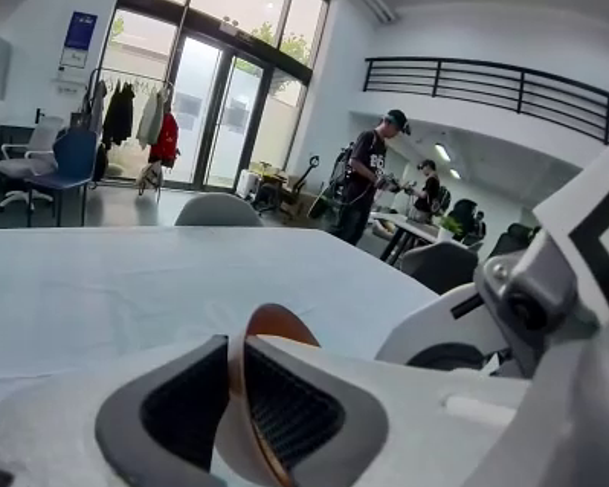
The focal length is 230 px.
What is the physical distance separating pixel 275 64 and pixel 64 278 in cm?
453.3

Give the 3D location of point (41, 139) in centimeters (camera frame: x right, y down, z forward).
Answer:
(-233.9, -95.0, 108.6)

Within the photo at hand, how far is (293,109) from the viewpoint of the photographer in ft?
13.46

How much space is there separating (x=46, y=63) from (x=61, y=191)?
188.1 cm

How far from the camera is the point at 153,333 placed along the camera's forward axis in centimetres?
21.2

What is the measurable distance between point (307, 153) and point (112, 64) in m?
3.58

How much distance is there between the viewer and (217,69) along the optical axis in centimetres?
280.5

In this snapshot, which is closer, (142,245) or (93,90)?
(142,245)

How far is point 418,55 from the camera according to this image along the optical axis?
391.1 centimetres

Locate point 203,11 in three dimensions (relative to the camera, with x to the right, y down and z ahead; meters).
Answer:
(-1.213, -3.432, 2.190)

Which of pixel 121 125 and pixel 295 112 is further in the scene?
pixel 295 112

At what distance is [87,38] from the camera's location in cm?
121.0

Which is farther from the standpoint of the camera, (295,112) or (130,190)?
(295,112)

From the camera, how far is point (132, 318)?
212mm

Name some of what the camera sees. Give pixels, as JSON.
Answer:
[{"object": "bowl", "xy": [284, 324]}]

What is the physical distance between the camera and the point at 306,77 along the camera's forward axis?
3.95 meters

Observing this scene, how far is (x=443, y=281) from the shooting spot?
1.14 m

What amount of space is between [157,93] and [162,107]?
0.18 m
